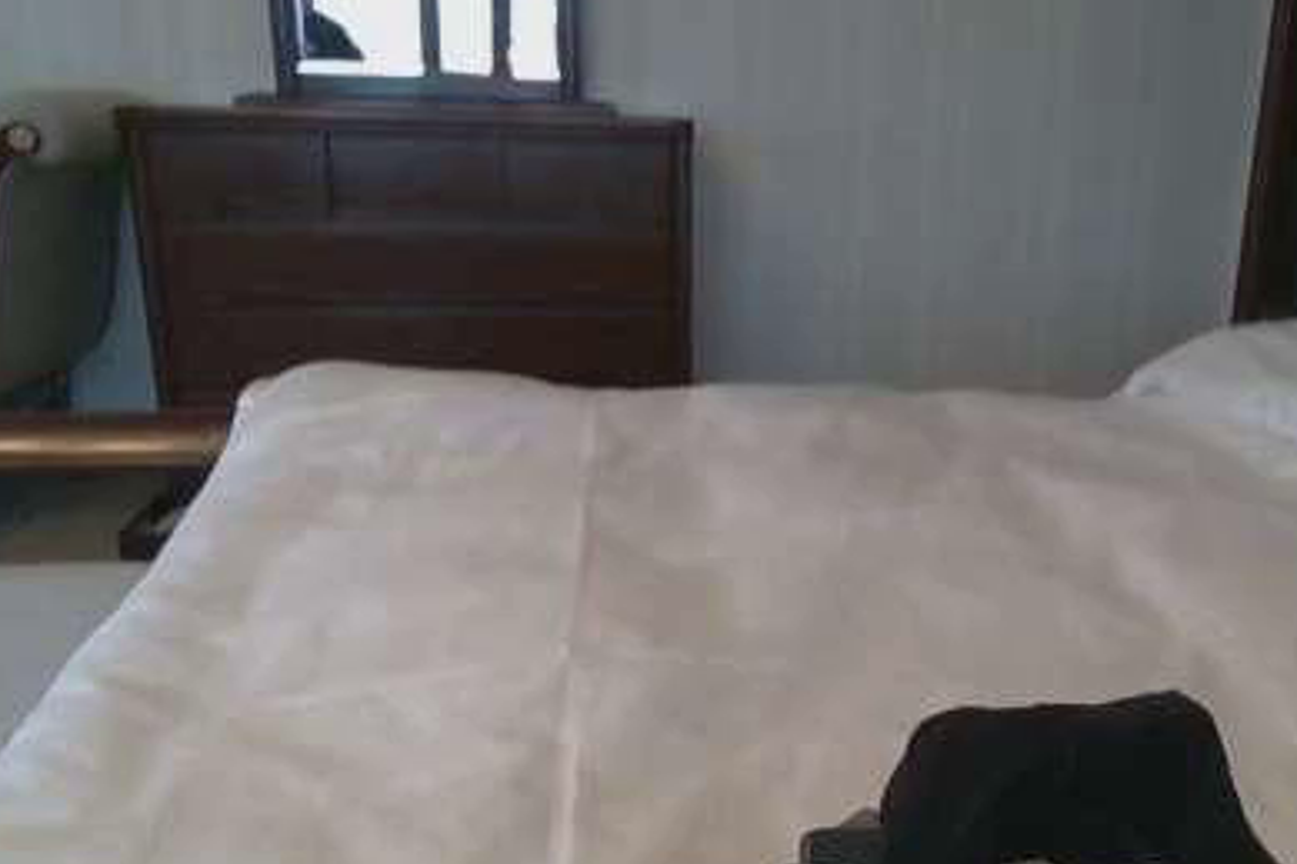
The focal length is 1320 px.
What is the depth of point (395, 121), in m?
2.702
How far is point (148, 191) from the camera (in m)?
2.671
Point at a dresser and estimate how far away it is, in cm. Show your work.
Pixel: (431, 238)
Edge pixels: (141, 257), (687, 245)
Size in the image = sqrt((687 - 141)**2 + (257 - 245)**2) = 546 px
Real size ~ 113.6 cm
Depth = focal length * real size / size in the image = 1320 * 113.6 / 546 = 274.6 cm
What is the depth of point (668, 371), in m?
2.984
